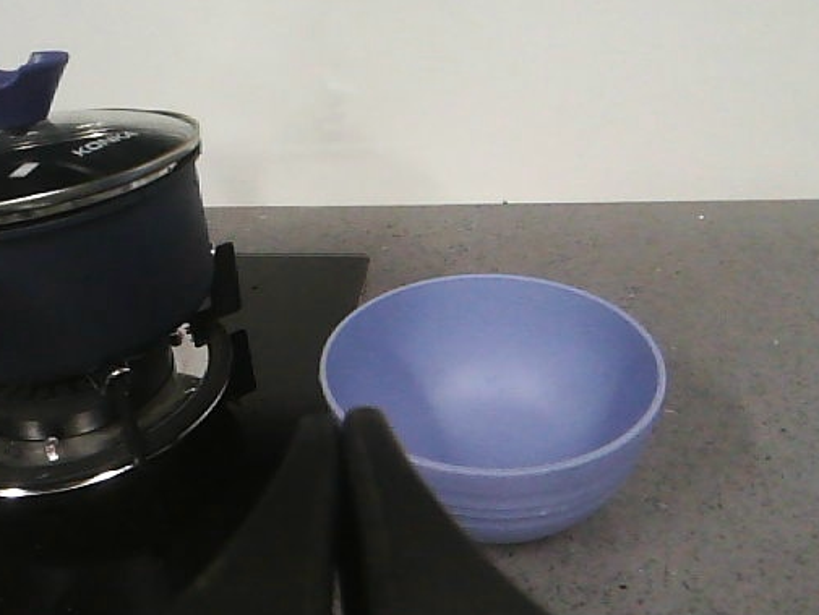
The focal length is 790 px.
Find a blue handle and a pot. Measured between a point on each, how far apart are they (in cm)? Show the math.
Blue handle: pixel (4, 99), depth ≈ 38.6 cm
Pot: pixel (39, 242), depth ≈ 34.6 cm
Gap in the image plane ≈ 7.7 cm
Depth gap = 38.6 − 34.6 = 4.0 cm
Total distance = √(gap in the image plane² + depth gap²) = √(7.7² + 4.0²) = 8.7 cm
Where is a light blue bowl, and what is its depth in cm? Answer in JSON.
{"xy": [519, 385], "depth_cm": 42.6}
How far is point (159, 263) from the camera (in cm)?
38.9
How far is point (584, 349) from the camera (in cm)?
40.1
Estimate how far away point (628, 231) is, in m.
0.61
